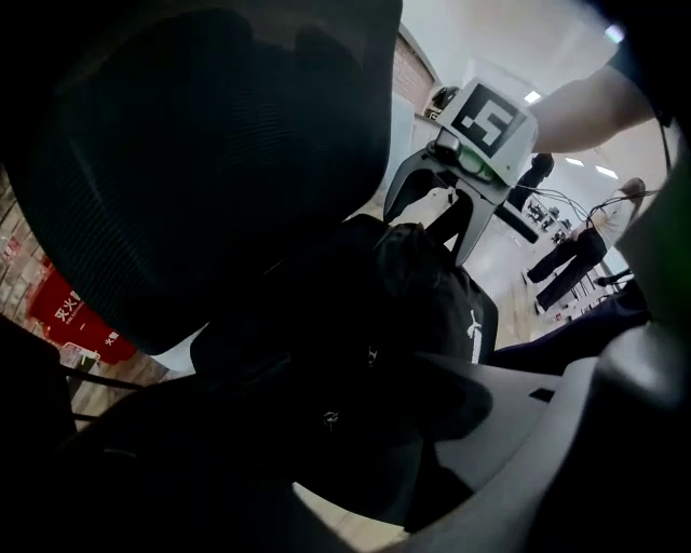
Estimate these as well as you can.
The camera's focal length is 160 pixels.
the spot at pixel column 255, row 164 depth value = 134 millimetres.
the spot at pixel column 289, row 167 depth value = 163 millimetres.
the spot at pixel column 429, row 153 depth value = 155 millimetres.
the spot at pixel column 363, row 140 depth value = 200 millimetres.
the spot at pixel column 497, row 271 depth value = 1371 millimetres.
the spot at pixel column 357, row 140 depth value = 194 millimetres.
